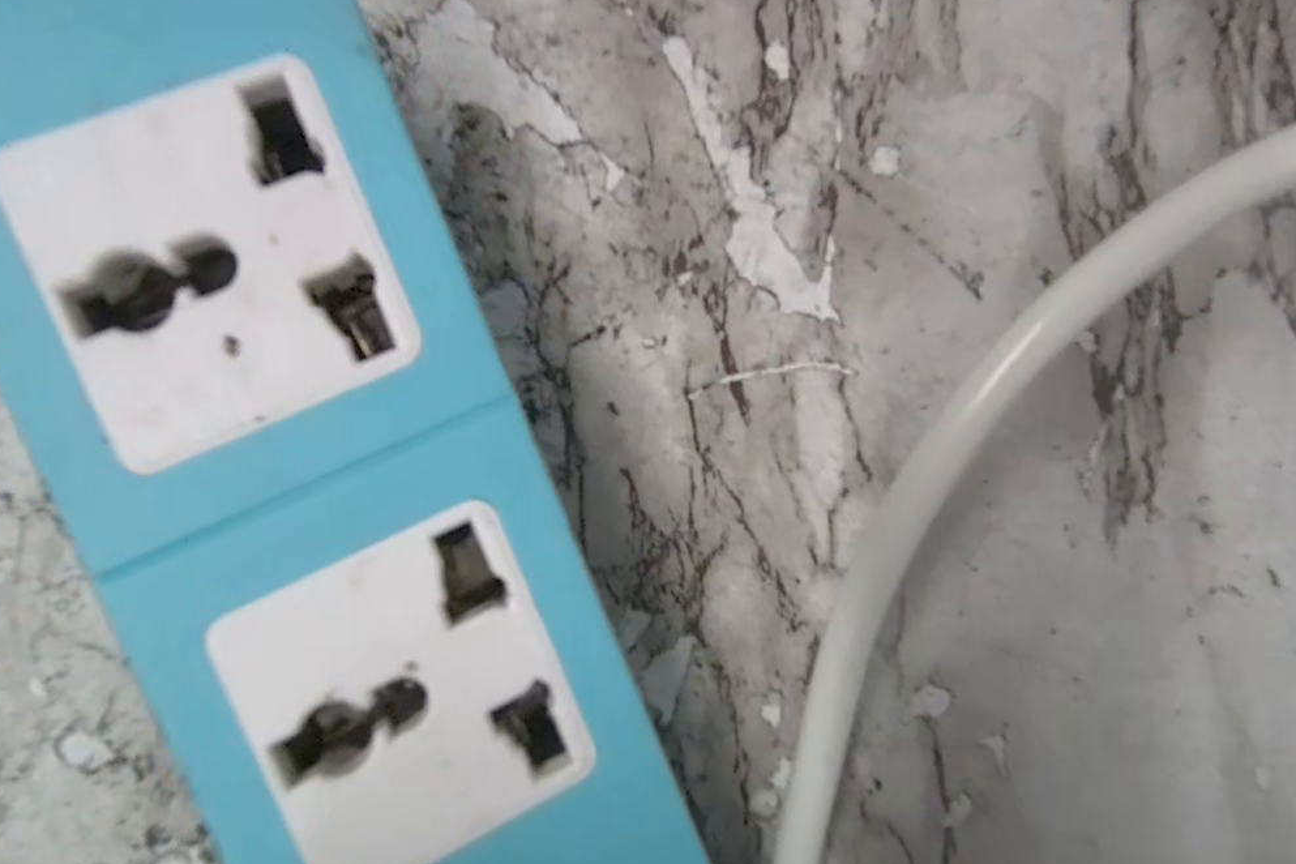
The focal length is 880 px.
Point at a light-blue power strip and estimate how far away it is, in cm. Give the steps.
Position in the image: (294, 501)
Endpoints: (160, 726), (572, 536)
Span in pixels = sqrt((572 - 160)^2 + (726 - 536)^2) = 454 px
True span ≈ 4.6 cm
Distance from the camera = focal length * true span / span in pixels = 880 * 4.6 / 454 = 8.9 cm
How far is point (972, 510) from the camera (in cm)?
15.5
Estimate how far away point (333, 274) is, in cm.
9.4
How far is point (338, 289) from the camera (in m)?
0.095
